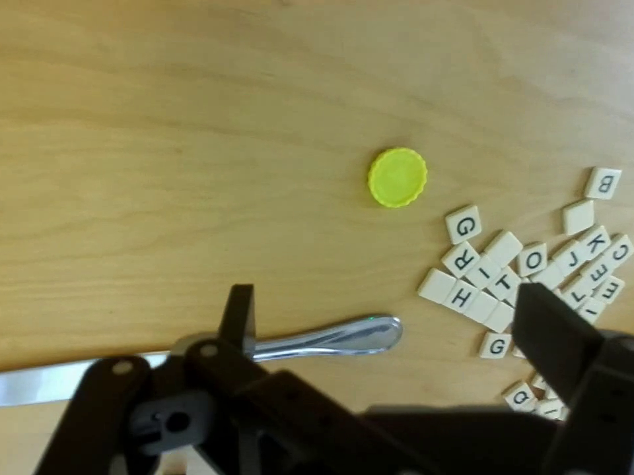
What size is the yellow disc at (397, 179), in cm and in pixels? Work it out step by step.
True span ≈ 3.1 cm
Opposite edges: (397, 148), (397, 207)
Span in pixels = 207 - 148 = 59 px
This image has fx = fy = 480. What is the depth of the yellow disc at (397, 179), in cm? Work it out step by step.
Distance = focal length × true span / span in pixels = 480 × 3.1 / 59 = 25.2 cm
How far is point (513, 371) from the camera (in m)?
0.337
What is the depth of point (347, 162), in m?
0.244
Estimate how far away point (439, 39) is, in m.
0.232
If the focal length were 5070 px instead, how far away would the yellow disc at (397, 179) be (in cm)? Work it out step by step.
Distance = focal length × true span / span in pixels = 5070 × 3.1 / 59 = 266.4 cm
